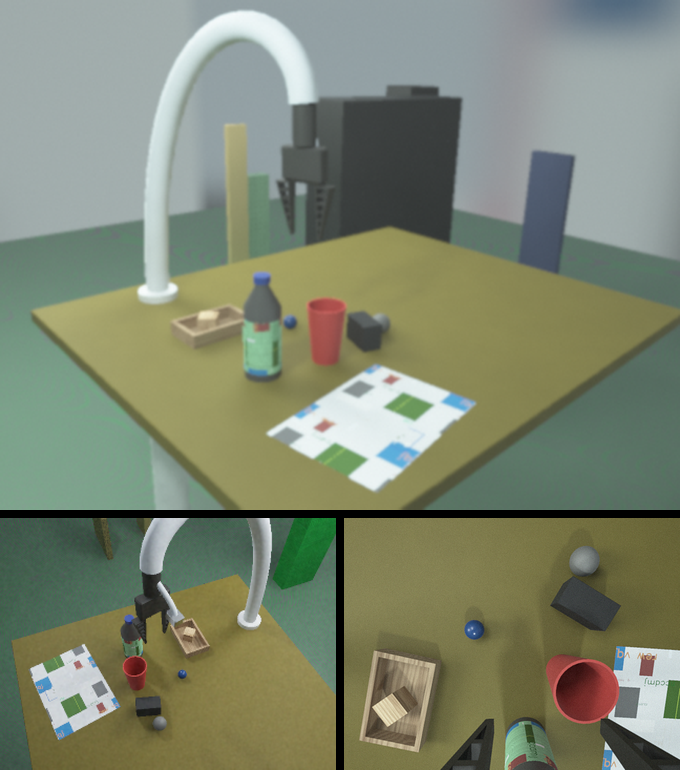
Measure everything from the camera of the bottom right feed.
Looking through the camera, the cup @ (582,688) is about 316 mm away.
The camera's distance to the ball @ (474,629) comes out to 316 mm.
A straight line from the box @ (585,604) to the ball @ (474,629) would be 161 mm long.
By my estimate, the box @ (585,604) is 290 mm from the camera.
